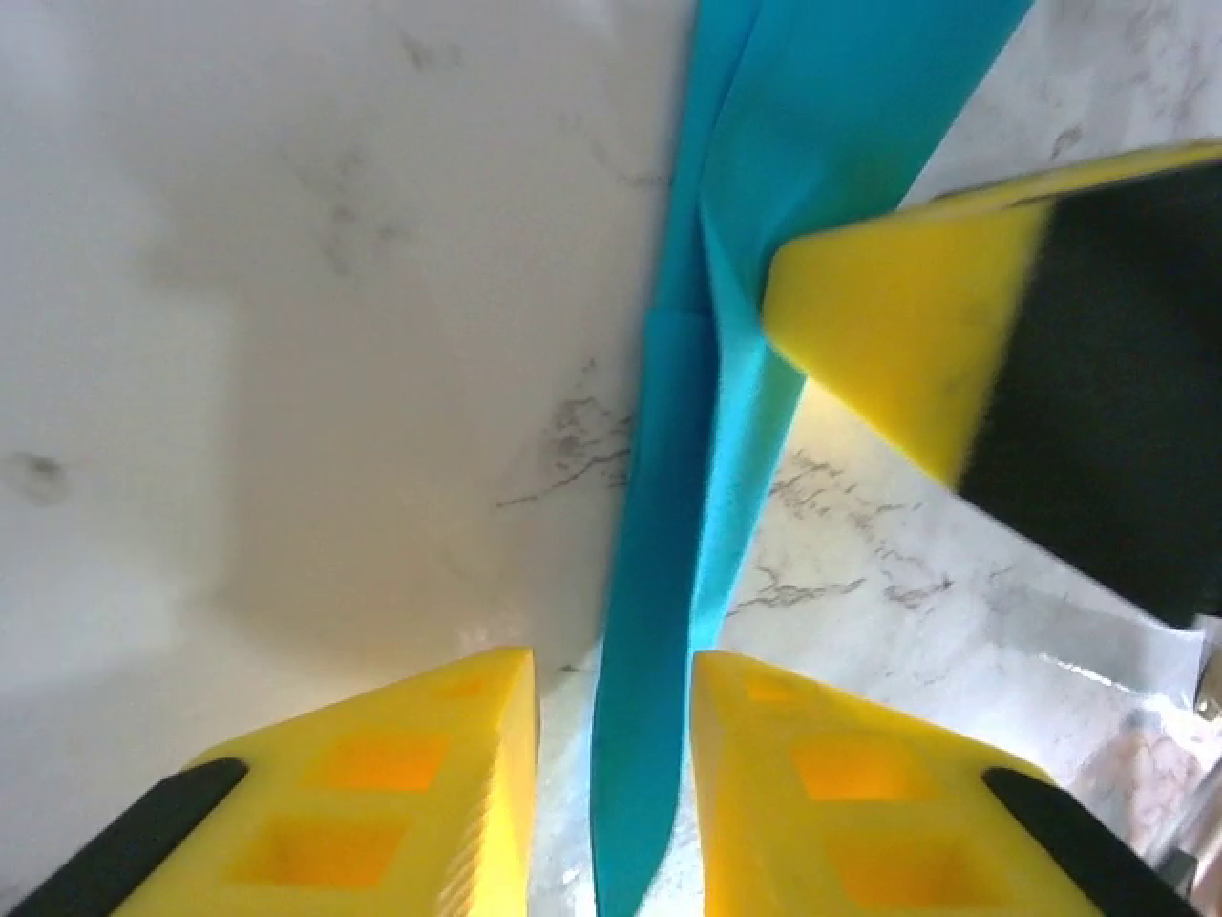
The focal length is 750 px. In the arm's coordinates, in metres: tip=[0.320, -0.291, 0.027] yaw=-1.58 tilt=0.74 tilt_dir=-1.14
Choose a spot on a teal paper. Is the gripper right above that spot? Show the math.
Teal paper: at (821, 100)
Where the gripper would land: (548, 643)
Gap right in the image ≈ 0.047 m
Gap up in the image ≈ 0.077 m
Image right, in the arm's axes = (cos(yaw), sin(yaw)) = (cos(-1.58), sin(-1.58)) = (-0.009, -1.000)
Image up, in the arm's axes = (-sin(yaw), cos(yaw)) = (1.000, -0.009)
Move = gap right · image right + gap up · image up = 0.047 · (-0.009, -1.000) + 0.077 · (1.000, -0.009) = (0.077, -0.048) m
New position = tip + move = (0.320, -0.291) + (0.077, -0.048) = (0.397, -0.339) m
Distance to move = √(0.077² + (-0.048)²) = 0.091 m
Lined up (within 0.02 m)? 0.091 ≥ 0.02, so no
